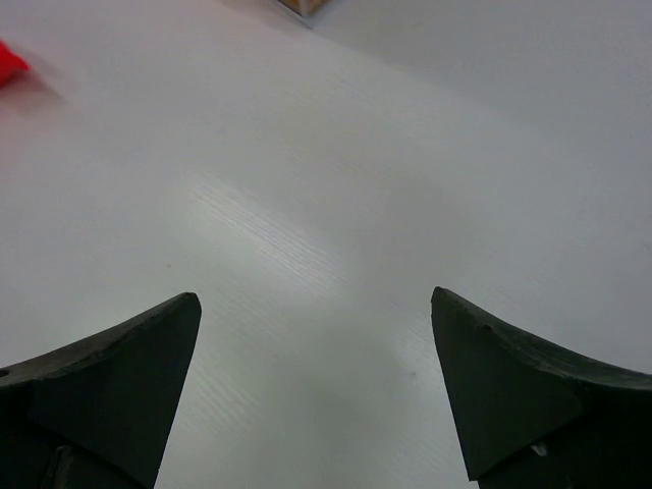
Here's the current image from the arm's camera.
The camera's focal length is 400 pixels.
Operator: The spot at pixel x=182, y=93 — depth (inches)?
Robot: Roughly 14.9 in from the viewpoint.
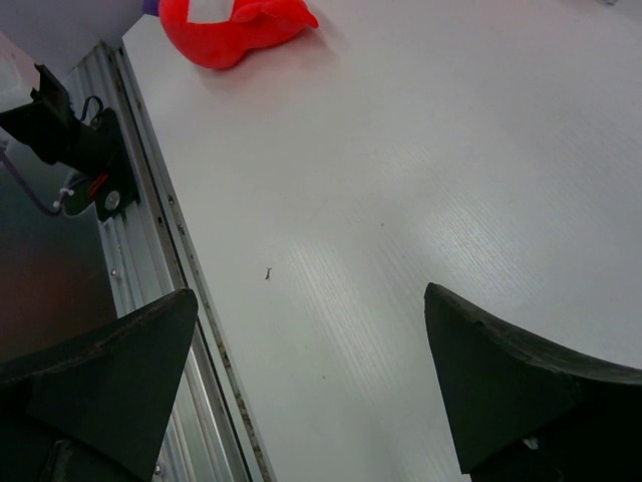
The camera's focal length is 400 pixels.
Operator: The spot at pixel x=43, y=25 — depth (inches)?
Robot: Roughly 26.0 in from the viewpoint.
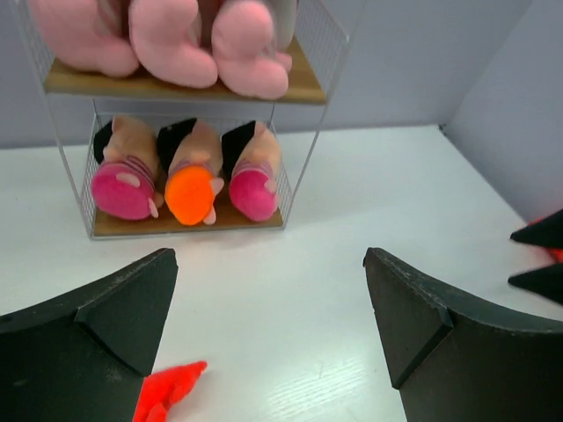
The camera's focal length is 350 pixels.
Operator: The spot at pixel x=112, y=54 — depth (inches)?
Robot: Roughly 12.6 in from the viewpoint.
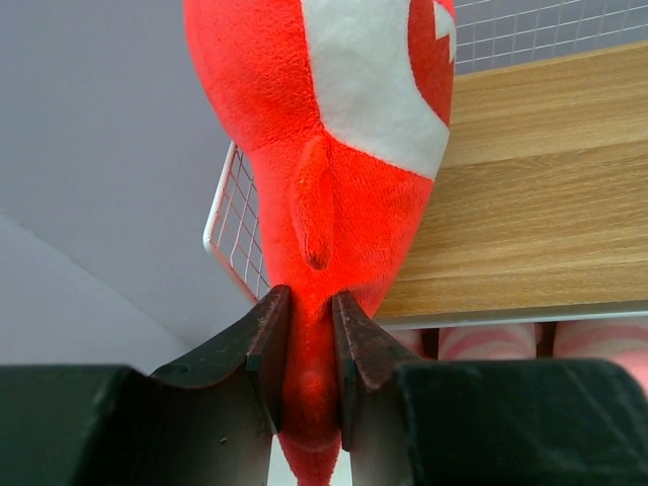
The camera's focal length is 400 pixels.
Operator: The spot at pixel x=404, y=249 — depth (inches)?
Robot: Roughly 5.5 in from the viewpoint.
